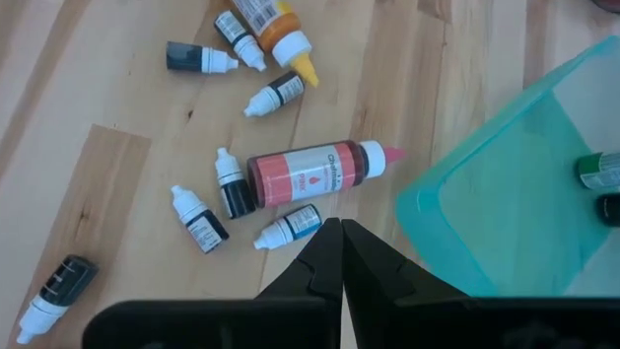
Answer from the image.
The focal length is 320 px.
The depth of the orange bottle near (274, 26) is 227 mm.
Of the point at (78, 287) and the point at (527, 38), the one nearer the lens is the point at (78, 287).
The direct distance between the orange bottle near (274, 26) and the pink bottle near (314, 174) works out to 110 mm.
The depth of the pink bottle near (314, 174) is 212 mm.
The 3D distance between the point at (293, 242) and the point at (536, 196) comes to 244 mm.
